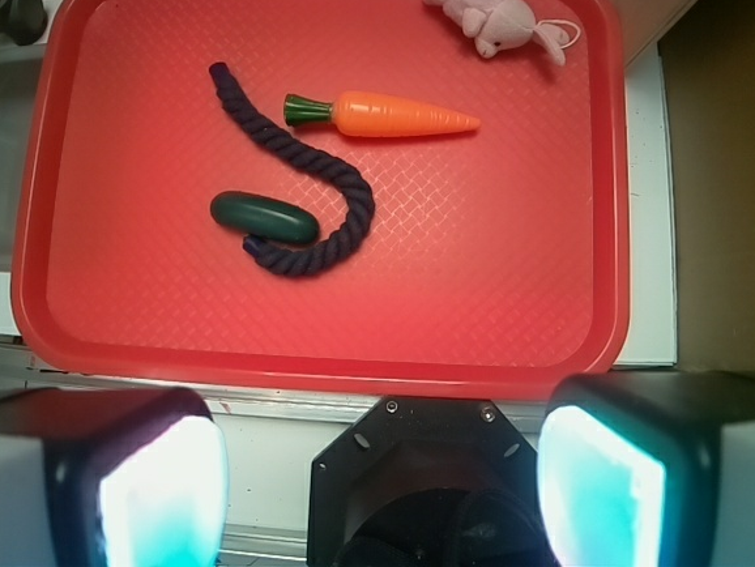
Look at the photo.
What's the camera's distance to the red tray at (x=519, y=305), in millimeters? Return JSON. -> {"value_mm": 282}
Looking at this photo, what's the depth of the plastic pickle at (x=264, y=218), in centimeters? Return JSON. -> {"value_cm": 27.5}
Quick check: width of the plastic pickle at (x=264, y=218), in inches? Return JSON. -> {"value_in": 1.0}
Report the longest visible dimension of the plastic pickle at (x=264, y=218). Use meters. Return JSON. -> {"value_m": 0.075}
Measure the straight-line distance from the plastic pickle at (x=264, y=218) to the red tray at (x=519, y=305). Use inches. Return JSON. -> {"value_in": 6.9}
